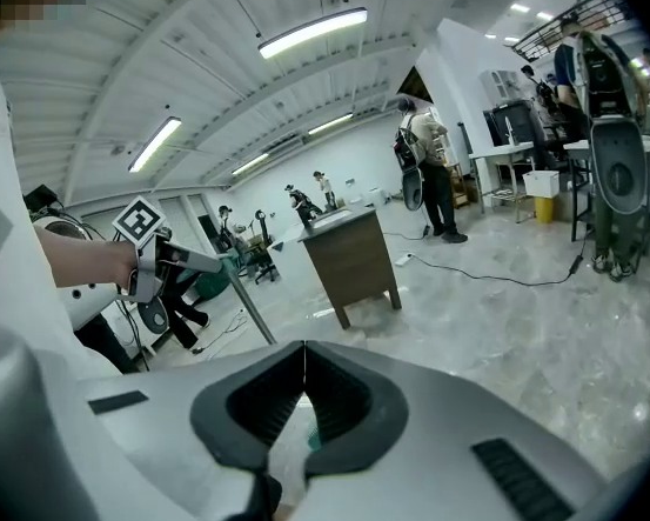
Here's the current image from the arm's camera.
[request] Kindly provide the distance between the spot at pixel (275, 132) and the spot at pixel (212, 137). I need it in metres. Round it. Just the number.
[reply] 1.6
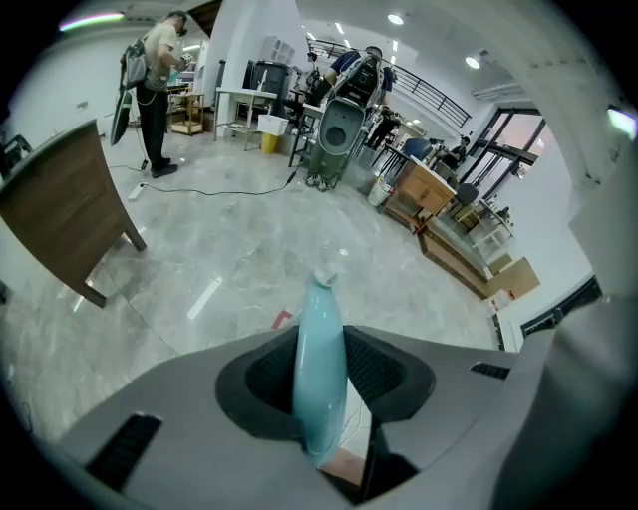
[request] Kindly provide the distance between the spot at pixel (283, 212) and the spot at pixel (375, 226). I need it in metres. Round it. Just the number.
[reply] 1.0
